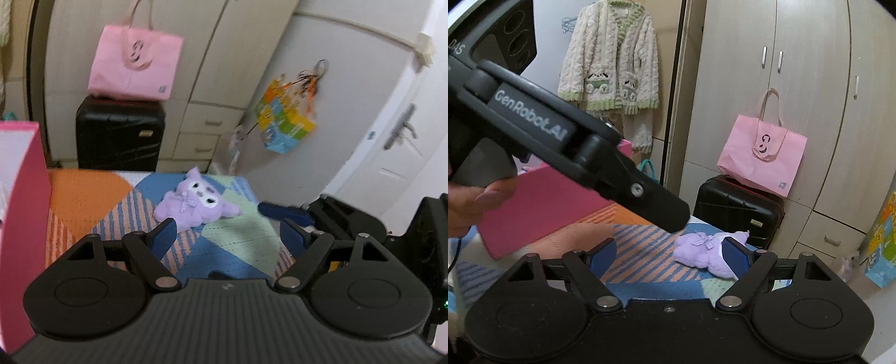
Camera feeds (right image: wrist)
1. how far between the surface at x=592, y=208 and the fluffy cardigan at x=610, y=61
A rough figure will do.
850 millimetres
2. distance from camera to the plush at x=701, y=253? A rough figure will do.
254 millimetres
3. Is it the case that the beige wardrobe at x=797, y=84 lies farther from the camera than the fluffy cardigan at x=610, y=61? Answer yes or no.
No
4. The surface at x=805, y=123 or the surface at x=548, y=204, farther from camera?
The surface at x=805, y=123
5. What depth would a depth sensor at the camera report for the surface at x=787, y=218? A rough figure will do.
864 millimetres
